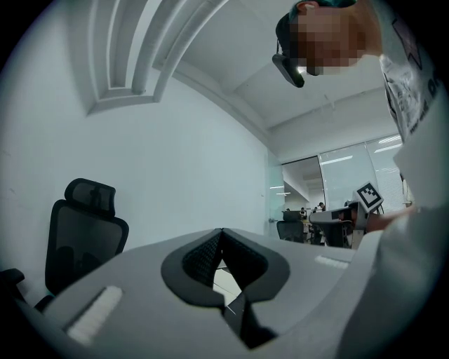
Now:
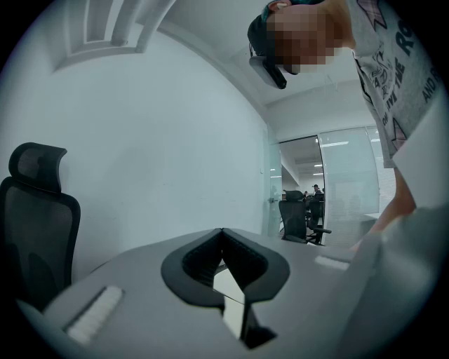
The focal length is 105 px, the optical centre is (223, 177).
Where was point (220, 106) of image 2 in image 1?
[224, 143]
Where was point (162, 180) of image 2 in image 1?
[179, 207]
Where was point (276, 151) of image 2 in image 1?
[277, 173]
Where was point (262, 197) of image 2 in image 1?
[263, 217]
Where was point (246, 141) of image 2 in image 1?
[247, 169]
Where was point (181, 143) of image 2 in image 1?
[193, 179]
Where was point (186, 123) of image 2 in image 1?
[196, 163]
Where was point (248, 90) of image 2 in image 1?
[251, 117]
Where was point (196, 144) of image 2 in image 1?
[204, 178]
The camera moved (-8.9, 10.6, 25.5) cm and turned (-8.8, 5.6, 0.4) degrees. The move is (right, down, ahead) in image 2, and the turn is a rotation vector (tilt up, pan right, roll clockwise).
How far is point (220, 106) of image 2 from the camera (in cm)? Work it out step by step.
Match in image 1: (224, 143)
Lens distortion: too large to triangulate
Depth by eye: about 99.1 cm
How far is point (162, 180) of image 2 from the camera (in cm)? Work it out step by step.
Match in image 1: (179, 207)
Lens distortion: too large to triangulate
Depth by eye: about 57.1 cm
